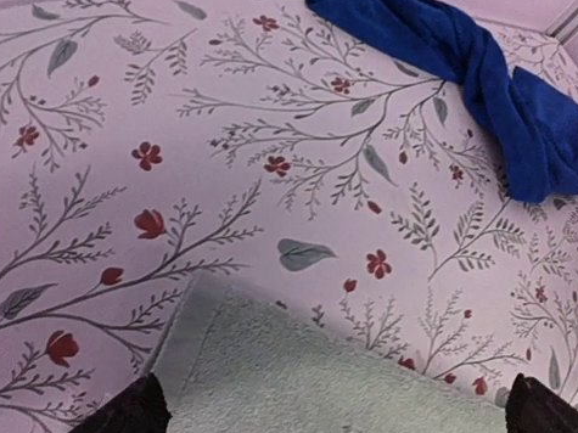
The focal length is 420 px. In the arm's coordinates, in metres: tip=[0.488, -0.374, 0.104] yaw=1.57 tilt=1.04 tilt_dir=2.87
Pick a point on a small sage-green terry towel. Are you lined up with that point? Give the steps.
Small sage-green terry towel: pixel (281, 408)
Going straight down, the gripper lands at: (252, 408)
Error right in the image ≈ 0.014 m
Error up in the image ≈ 0.001 m
Image right, in the arm's axes = (cos(yaw), sin(yaw)) = (cos(1.57), sin(1.57)) = (0.001, 1.000)
Image up, in the arm's axes = (-sin(yaw), cos(yaw)) = (-1.000, 0.001)
Move = error right · image right + error up · image up = 0.014 · (0.001, 1.000) + 0.001 · (-1.000, 0.001) = (-0.001, 0.014) m
Target = tip + move = (0.488, -0.374) + (-0.001, 0.014) = (0.487, -0.360) m
Length of the move = √((-0.001)² + 0.014²) = 0.014 m
Lined up (within 0.02 m)? 0.014 < 0.02, so yes
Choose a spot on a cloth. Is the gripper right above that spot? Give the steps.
Cloth: pixel (551, 140)
Going straight down, the gripper lands at: (252, 408)
Error right in the image ≈ 0.224 m
Error up in the image ≈ 0.198 m
Image right, in the arm's axes = (cos(yaw), sin(yaw)) = (cos(1.57), sin(1.57)) = (0.001, 1.000)
Image up, in the arm's axes = (-sin(yaw), cos(yaw)) = (-1.000, 0.001)
Move = error right · image right + error up · image up = 0.224 · (0.001, 1.000) + 0.198 · (-1.000, 0.001) = (-0.198, 0.224) m
Target = tip + move = (0.488, -0.374) + (-0.198, 0.224) = (0.290, -0.150) m
Length of the move = √((-0.198)² + 0.224²) = 0.299 m
Lined up (within 0.02 m)? 0.299 ≥ 0.02, so no
